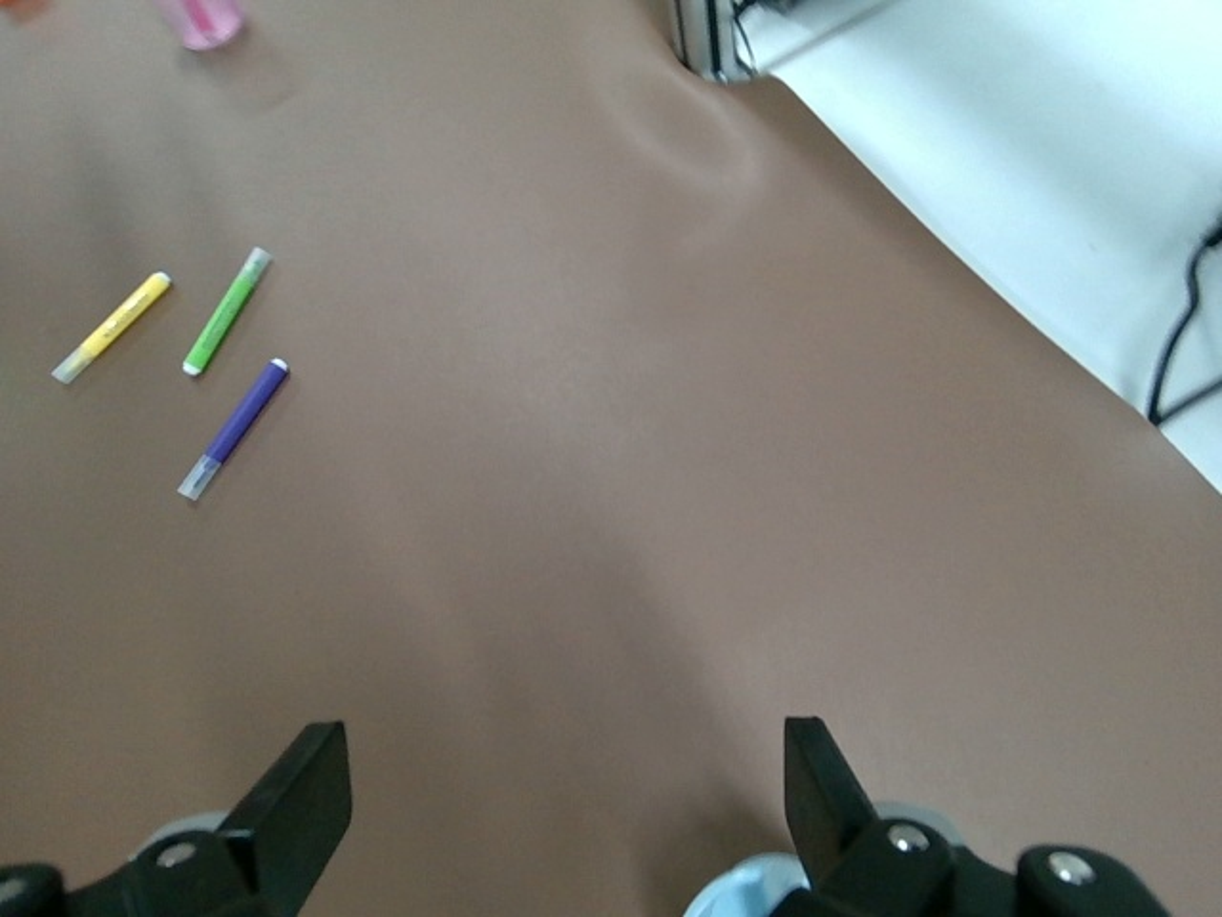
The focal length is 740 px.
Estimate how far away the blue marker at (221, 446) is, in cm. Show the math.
Physical size ≈ 13.0 cm
Endpoints: (186, 495), (284, 361)
Apparent size = √((284 - 186)² + (495 - 361)²) = 166 px
Depth = focal length · physical size / apparent size = 740 · 13.0 / 166 = 58.0 cm
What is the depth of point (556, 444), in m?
0.534
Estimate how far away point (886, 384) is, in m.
0.499
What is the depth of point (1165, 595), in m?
0.413
